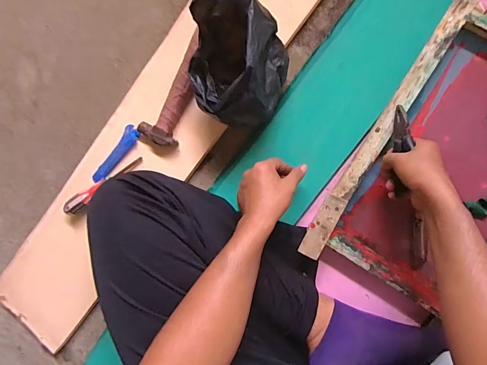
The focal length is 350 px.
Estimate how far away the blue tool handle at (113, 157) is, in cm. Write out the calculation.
Edges: (135, 126), (96, 182)
True span ≈ 13.5 cm
Apparent span = √((135 − 96)² + (182 − 126)²) = 68 px
Distance from the camera = focal length × true span / apparent span = 350 × 13.5 / 68 = 69.5 cm
